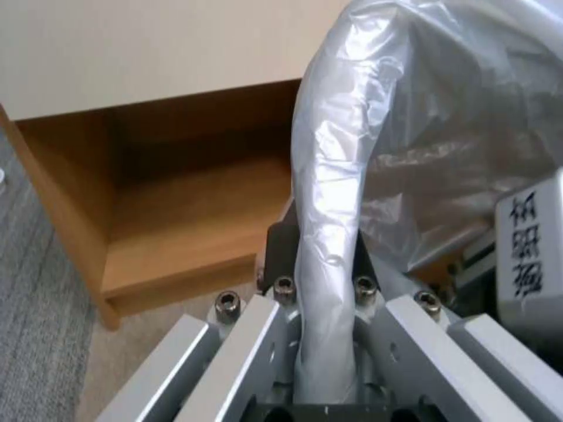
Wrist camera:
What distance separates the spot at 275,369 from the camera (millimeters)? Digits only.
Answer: 91
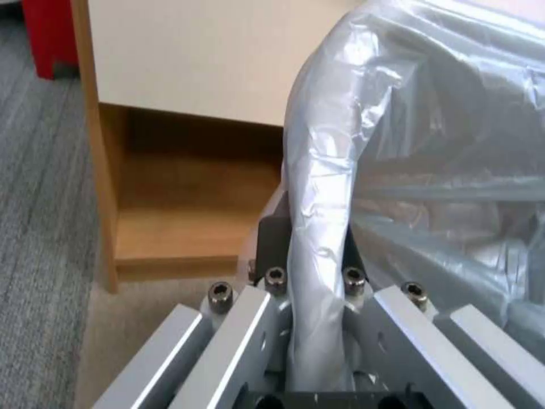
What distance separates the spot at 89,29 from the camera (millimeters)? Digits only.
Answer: 238
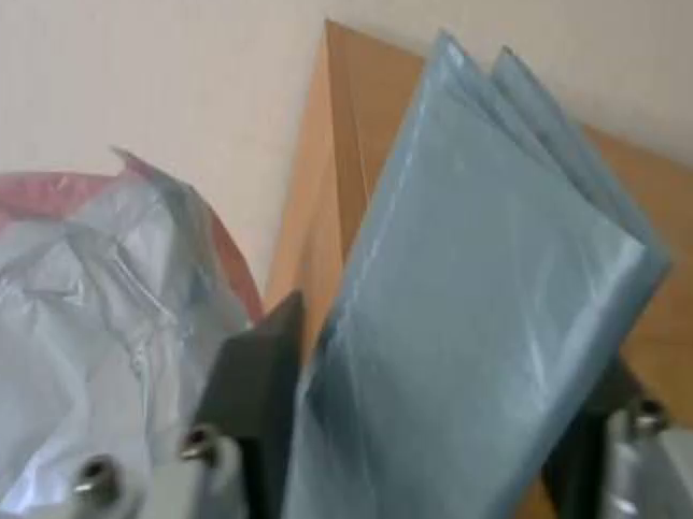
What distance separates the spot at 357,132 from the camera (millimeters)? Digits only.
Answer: 286
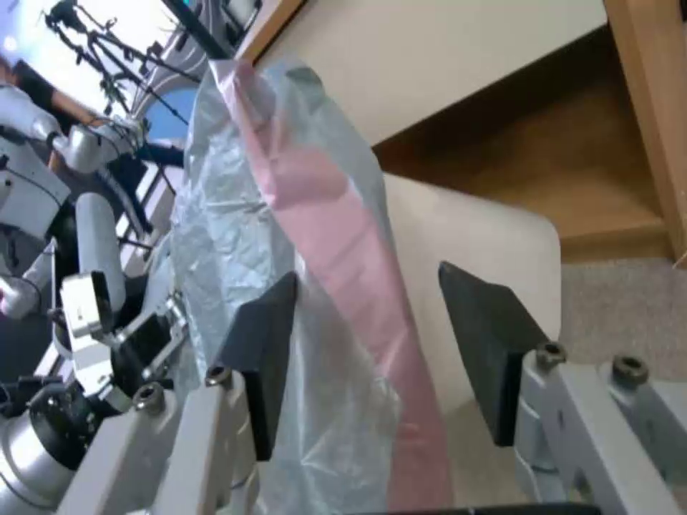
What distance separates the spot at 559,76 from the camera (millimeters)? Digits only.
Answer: 569
